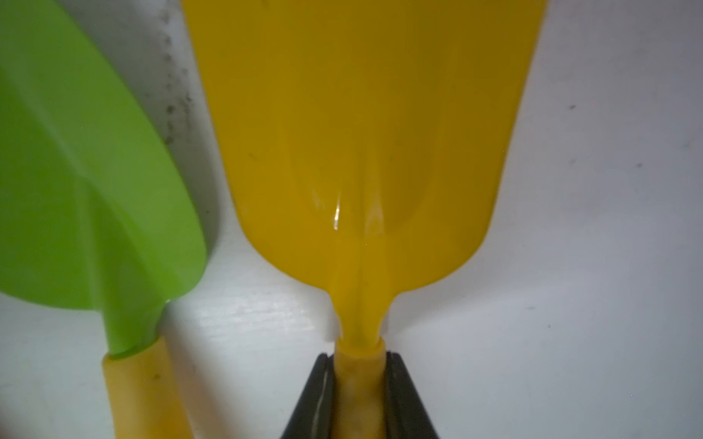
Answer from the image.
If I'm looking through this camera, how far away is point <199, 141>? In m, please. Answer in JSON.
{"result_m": 0.077}
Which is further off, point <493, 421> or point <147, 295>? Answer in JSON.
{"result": "point <493, 421>"}
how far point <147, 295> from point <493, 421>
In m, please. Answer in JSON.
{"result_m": 0.168}
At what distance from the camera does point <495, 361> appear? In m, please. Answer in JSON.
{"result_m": 0.120}
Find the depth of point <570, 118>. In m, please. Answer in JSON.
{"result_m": 0.086}
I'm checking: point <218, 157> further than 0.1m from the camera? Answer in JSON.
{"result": false}
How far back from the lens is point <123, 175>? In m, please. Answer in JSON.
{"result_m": 0.072}
